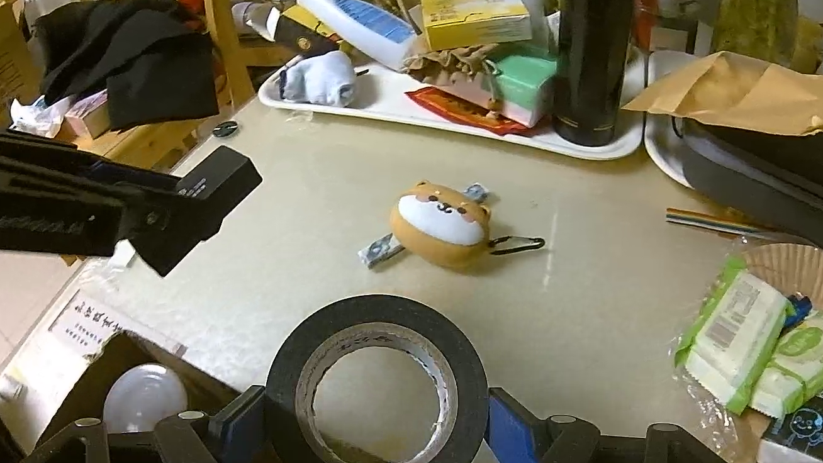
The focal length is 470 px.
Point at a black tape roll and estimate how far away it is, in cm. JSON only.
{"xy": [360, 322], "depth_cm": 14.5}
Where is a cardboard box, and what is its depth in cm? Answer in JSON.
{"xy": [486, 12], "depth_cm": 37.4}
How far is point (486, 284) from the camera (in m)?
0.323
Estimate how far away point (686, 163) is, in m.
0.311
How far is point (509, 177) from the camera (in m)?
0.387
